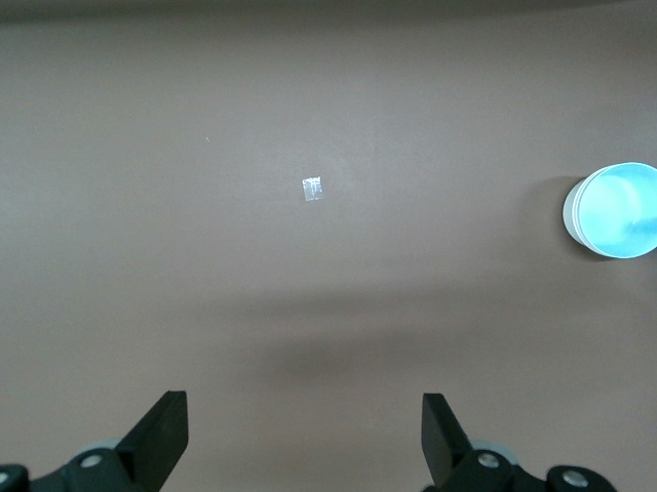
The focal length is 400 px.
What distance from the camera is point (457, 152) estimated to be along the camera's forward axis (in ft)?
1.794

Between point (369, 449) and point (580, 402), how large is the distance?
0.312 m

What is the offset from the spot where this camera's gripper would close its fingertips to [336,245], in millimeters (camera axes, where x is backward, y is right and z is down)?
(-394, 17, -69)

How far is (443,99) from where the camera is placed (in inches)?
21.35

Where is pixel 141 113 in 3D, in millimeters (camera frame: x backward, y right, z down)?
(-551, -266, -192)

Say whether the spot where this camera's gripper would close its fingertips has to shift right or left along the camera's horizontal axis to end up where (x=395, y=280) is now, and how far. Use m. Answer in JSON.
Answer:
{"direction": "right", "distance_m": 0.100}

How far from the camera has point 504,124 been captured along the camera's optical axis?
543 mm

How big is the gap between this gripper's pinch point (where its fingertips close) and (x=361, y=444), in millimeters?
471

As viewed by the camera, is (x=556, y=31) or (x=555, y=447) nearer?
(x=556, y=31)

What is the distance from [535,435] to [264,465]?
397mm

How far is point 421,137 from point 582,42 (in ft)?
0.818

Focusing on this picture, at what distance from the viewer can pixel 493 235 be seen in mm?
554

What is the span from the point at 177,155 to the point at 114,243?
0.155 meters

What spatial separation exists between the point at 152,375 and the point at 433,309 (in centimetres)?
41.8

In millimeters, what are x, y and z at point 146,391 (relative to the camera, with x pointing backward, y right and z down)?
(-578, -271, 206)

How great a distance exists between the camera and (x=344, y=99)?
1.788ft

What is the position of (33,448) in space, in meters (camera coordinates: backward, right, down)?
(-0.588, -0.444, 0.295)

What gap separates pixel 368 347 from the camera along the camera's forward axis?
0.567 metres

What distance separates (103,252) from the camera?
565 millimetres

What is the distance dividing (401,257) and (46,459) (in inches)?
23.81

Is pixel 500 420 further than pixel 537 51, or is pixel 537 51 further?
pixel 500 420

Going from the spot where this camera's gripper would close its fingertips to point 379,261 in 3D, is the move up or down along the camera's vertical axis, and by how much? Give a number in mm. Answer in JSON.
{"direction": "up", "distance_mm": 46}

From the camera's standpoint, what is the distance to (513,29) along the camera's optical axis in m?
0.533

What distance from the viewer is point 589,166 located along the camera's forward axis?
0.544m
